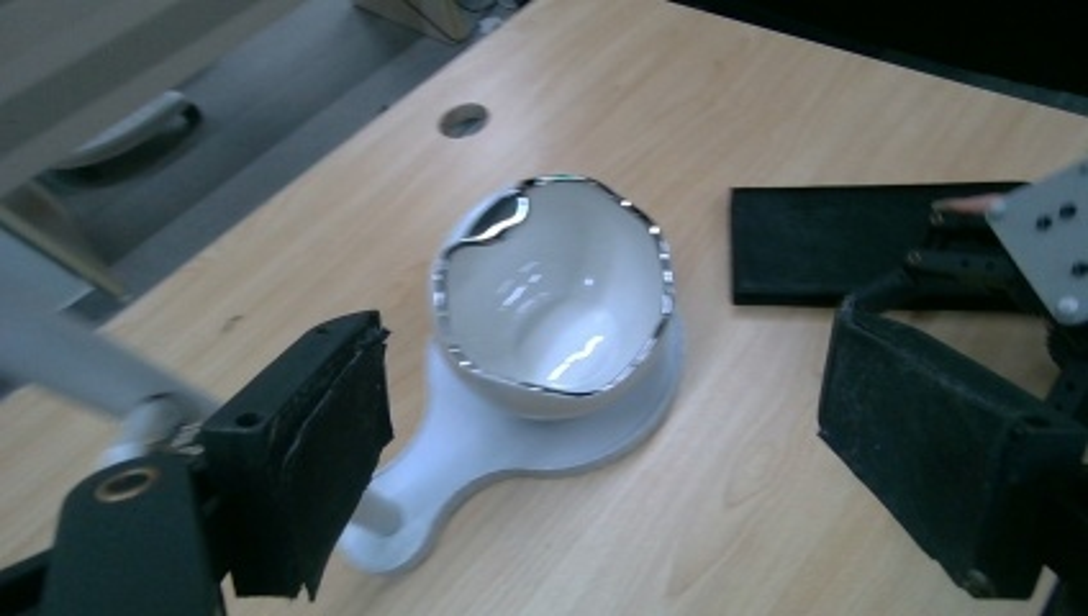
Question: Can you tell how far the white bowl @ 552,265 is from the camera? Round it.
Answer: About 0.36 m.

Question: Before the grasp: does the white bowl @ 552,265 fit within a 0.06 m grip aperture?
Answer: Nope.

